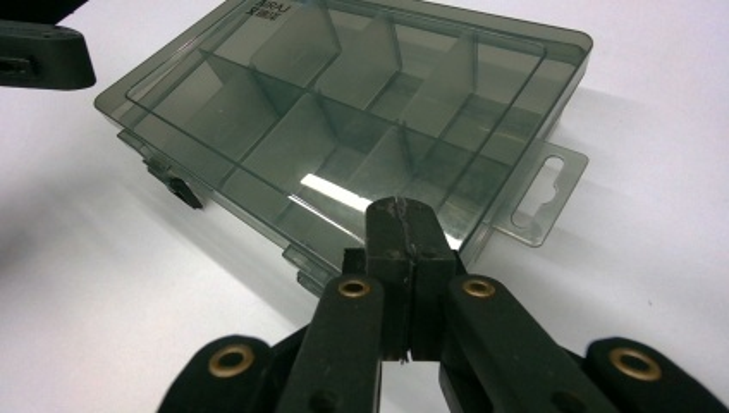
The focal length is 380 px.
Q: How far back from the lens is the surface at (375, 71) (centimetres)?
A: 20.9
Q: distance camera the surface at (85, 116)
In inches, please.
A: 11.4
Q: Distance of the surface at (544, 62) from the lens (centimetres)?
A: 15.8
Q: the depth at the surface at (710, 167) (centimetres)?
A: 15.4
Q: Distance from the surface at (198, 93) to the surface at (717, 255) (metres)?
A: 0.261
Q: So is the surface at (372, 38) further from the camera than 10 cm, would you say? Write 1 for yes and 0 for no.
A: 1
